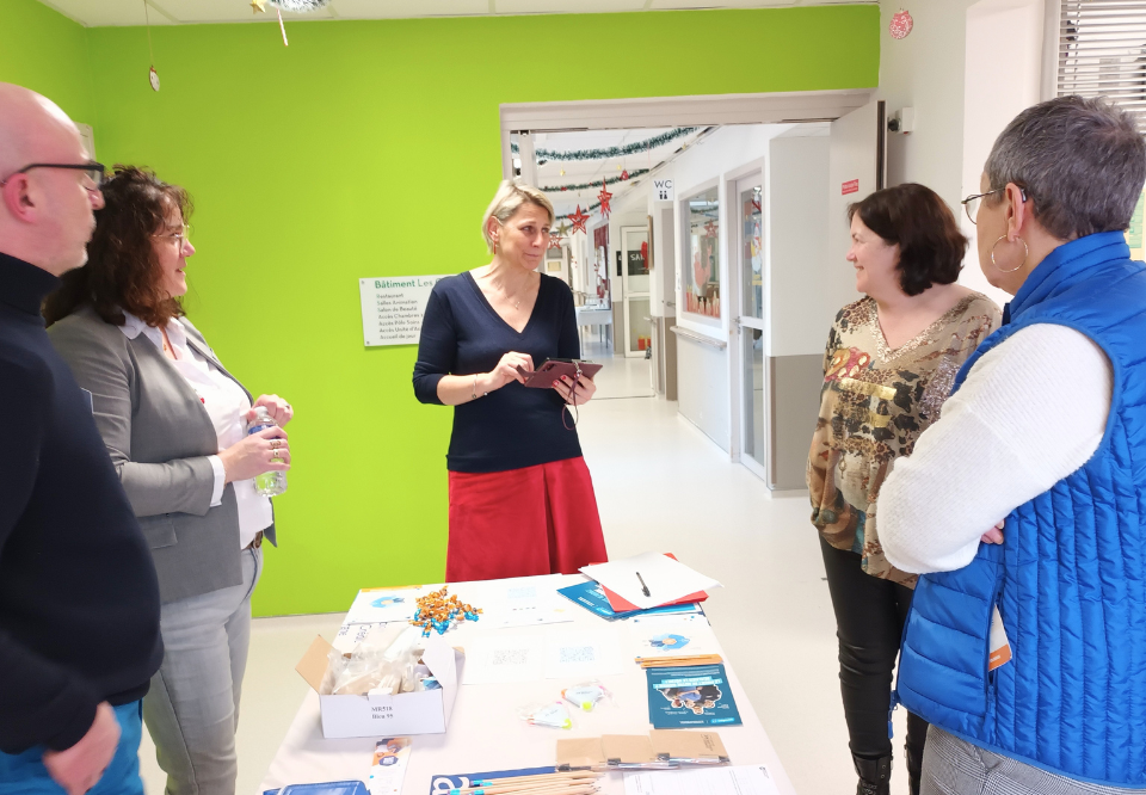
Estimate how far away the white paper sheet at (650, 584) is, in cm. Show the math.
Edges: (580, 569), (720, 584)
Actual size ≈ 33.4 cm
Size in pixels = sqrt((720 - 580)^2 + (584 - 569)^2) = 141 px
Focal length ≈ 760 px
Distance from the camera = focal length * actual size / size in pixels = 760 * 33.4 / 141 = 180.0 cm
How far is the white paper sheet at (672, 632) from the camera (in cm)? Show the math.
Edges: (630, 638), (714, 634)
Actual size ≈ 17.4 cm
Size in pixels = sqrt((714 - 630)^2 + (638 - 634)^2) = 84 px
Distance from the camera = focal length * actual size / size in pixels = 760 * 17.4 / 84 = 157.4 cm
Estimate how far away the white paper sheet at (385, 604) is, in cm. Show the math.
Edges: (345, 622), (424, 591)
Actual size ≈ 19.9 cm
Size in pixels = sqrt((424 - 345)^2 + (622 - 591)^2) = 85 px
Distance from the camera = focal length * actual size / size in pixels = 760 * 19.9 / 85 = 177.9 cm
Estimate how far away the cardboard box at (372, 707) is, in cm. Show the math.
Edges: (296, 668), (464, 666)
Actual size ≈ 27.6 cm
Size in pixels = sqrt((464 - 296)^2 + (668 - 666)^2) = 168 px
Distance from the camera = focal length * actual size / size in pixels = 760 * 27.6 / 168 = 124.9 cm
